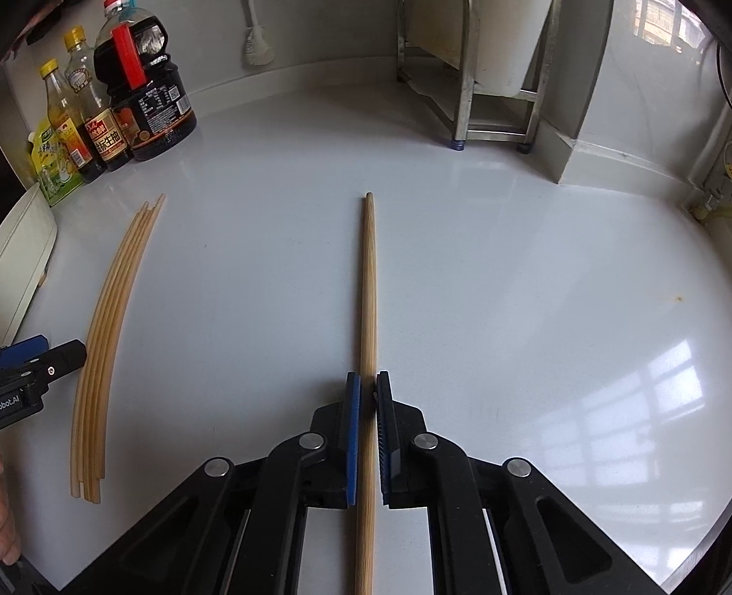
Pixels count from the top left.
Relative to the camera, point column 590, row 375 sits at a depth of 0.121 meters.
The camera sees point column 376, row 104 at a depth of 0.287 meters.
Looking through the camera, point column 520, row 127 is about 0.214 meters away.
The distance from point column 520, row 127 to point column 590, row 375 is 0.219 meters.
